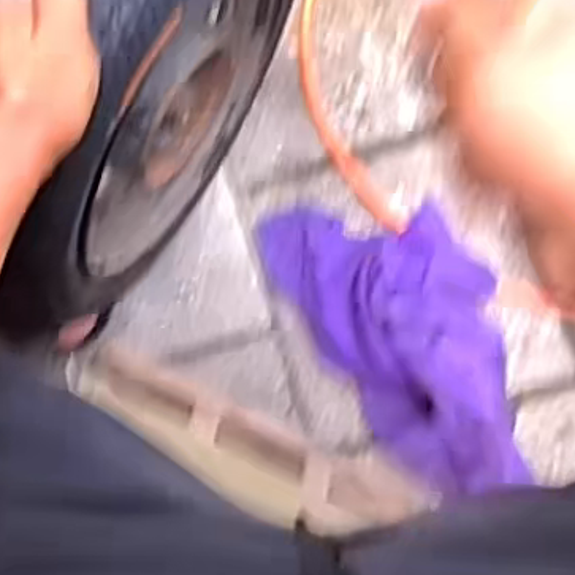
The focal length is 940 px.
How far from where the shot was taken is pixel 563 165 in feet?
1.132

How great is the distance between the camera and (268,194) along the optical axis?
2.829 feet

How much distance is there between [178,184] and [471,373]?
0.300 meters

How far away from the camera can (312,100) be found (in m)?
0.851

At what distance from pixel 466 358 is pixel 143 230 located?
0.302m

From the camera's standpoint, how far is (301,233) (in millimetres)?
861

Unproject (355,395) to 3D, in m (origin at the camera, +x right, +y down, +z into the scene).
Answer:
(0.059, 0.093, 0.870)

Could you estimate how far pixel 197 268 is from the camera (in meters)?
0.856

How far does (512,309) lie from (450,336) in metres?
0.076

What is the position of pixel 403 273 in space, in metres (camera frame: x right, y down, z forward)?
(0.098, -0.014, 0.824)

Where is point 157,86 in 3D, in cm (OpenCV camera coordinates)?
(-8.7, -13.5, 61.5)

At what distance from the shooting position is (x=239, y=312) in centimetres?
85.5

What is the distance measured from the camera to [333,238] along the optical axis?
2.819 feet

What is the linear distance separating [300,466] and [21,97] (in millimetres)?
467

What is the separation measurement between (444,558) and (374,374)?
0.375 meters

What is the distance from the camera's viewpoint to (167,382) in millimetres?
831

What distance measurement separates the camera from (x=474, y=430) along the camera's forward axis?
2.786ft
